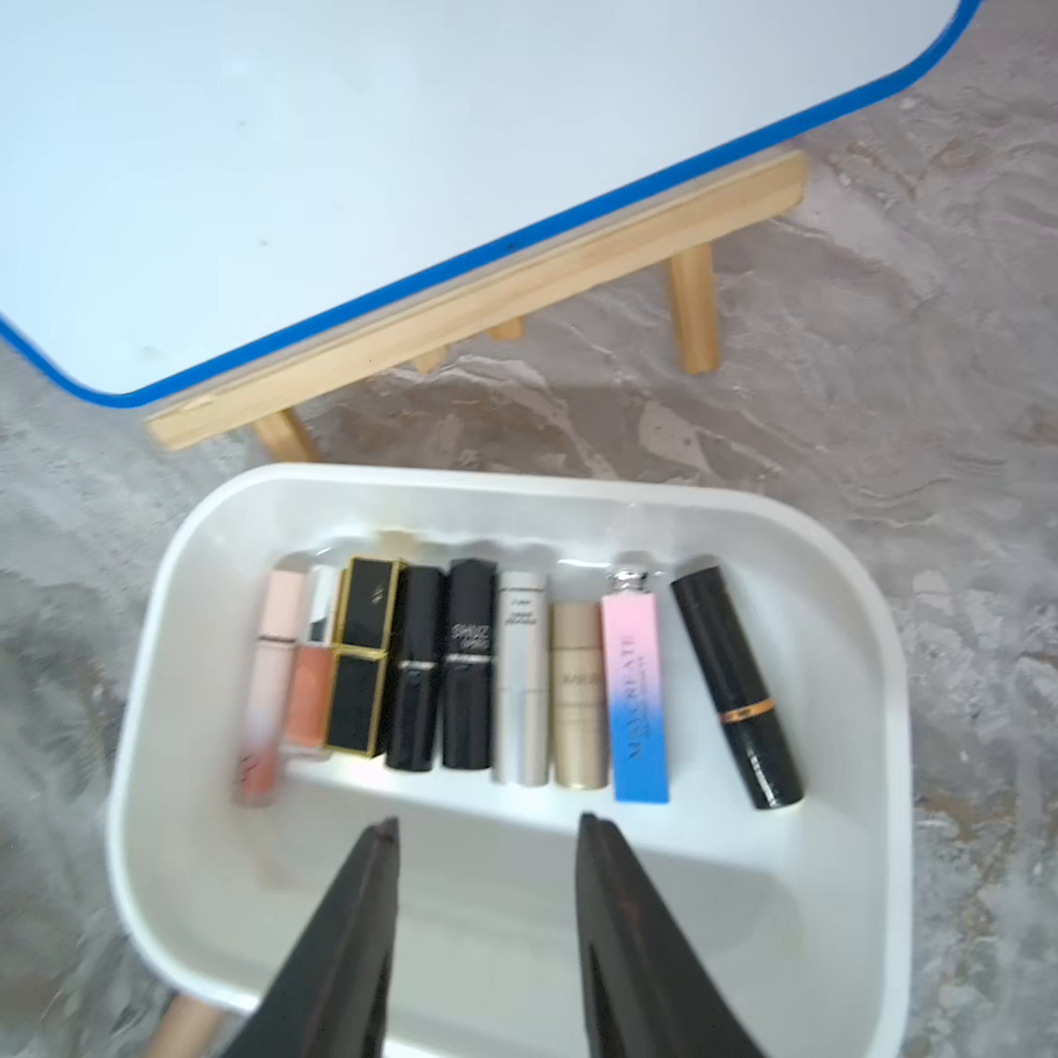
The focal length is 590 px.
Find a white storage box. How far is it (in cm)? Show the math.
Location: (784, 890)
Opposite edges: (121, 747), (910, 788)
Size in pixels = sqrt((910 - 121)^2 + (788 - 747)^2) = 790 px
Real size: about 24.7 cm
Depth = focal length * real size / size in pixels = 590 * 24.7 / 790 = 18.4 cm
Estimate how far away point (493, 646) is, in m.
0.232
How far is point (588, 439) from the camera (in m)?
0.262
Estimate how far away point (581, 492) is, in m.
0.191
